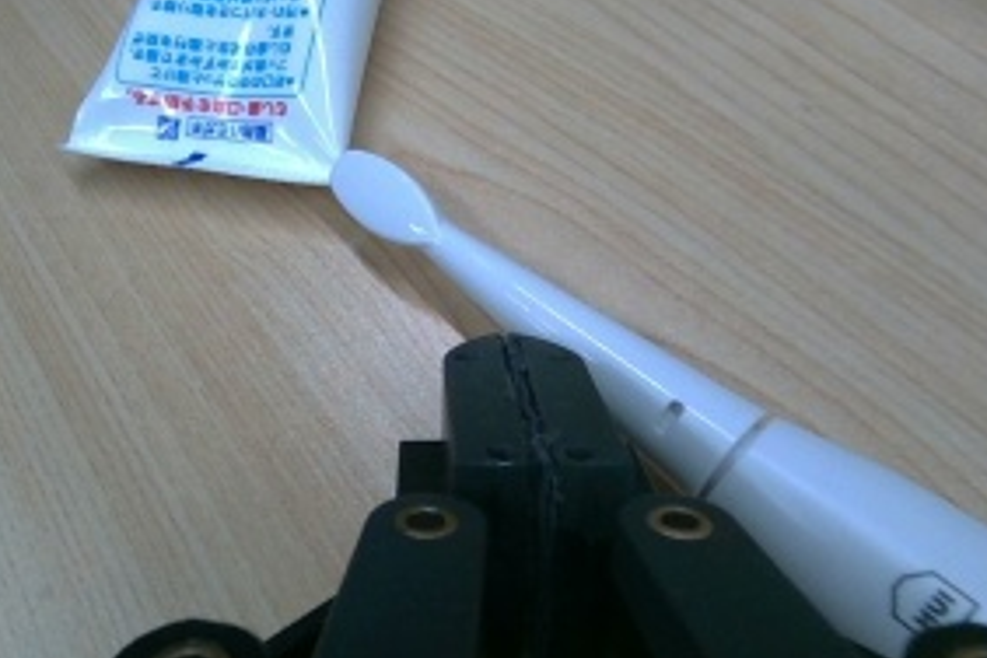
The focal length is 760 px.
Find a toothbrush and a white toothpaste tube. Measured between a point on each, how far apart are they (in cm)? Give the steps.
Toothbrush: pixel (901, 568), depth ~ 7.2 cm
White toothpaste tube: pixel (229, 78), depth ~ 14.8 cm
Offset in the image plane ~ 11.3 cm
Depth offset = 14.8 - 7.2 = 7.6 cm
Straight-line distance = sqrt(offset in the image plane**2 + depth offset**2) = sqrt(11.3**2 + 7.6**2) = 13.6 cm
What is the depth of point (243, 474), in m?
0.123
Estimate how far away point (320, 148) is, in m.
0.140
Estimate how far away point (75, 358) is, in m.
0.138
